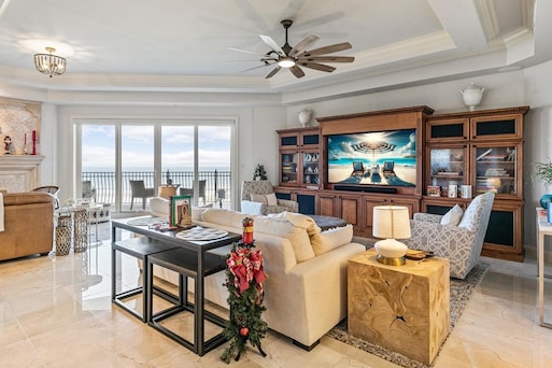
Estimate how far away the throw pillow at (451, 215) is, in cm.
380.8
